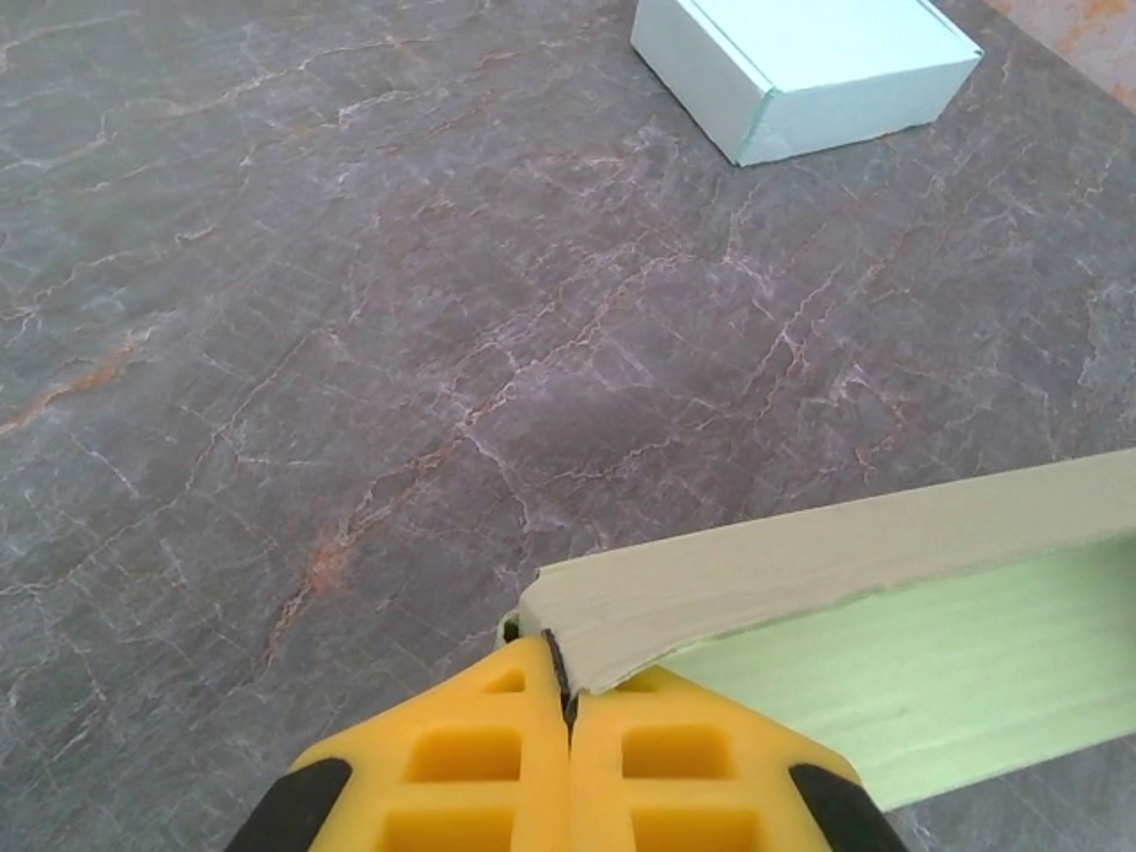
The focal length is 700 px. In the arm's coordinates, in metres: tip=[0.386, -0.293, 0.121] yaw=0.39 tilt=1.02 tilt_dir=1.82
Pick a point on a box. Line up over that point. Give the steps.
Box: at (783, 78)
Where the gripper would land: (477, 771)
Offset right in the image ≈ 0.115 m
Offset up in the image ≈ 0.280 m
Image right, in the arm's axes = (cos(yaw), sin(yaw)) = (cos(0.39), sin(0.39)) = (0.925, 0.380)
Image up, in the arm's axes = (-sin(yaw), cos(yaw)) = (-0.380, 0.925)
Move = offset right × image right + offset up × image up = 0.115 × (0.925, 0.380) + 0.280 × (-0.380, 0.925) = (0.000, 0.303) m
Target = tip + move = (0.386, -0.293) + (0.000, 0.303) = (0.386, 0.010) m
Length of the move = √(0.000² + 0.303²) = 0.303 m
Lined up before the move (within 0.02 m)? 0.303 ≥ 0.02, so no
